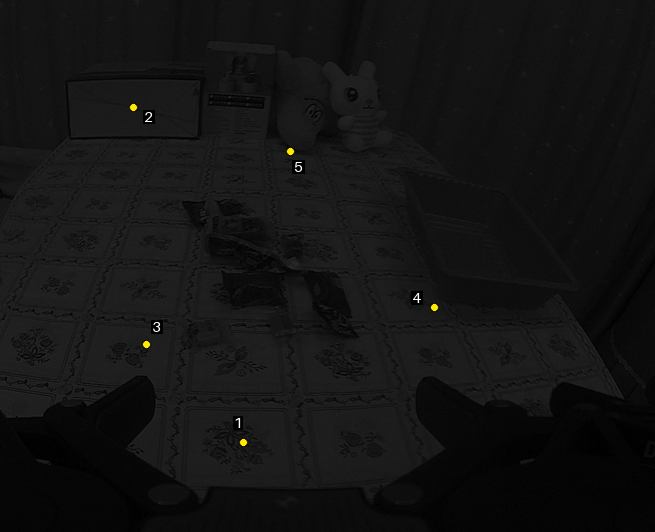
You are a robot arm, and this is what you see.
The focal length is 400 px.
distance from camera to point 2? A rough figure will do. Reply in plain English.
I'd estimate 65 centimeters.

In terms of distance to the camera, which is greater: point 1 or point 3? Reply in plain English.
It would be point 3.

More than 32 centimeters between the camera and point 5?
yes

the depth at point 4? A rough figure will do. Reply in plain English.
Approximately 46 centimeters.

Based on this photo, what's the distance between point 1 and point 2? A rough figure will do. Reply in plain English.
Close to 64 centimeters.

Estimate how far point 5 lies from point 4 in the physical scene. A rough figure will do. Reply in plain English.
Close to 43 centimeters.

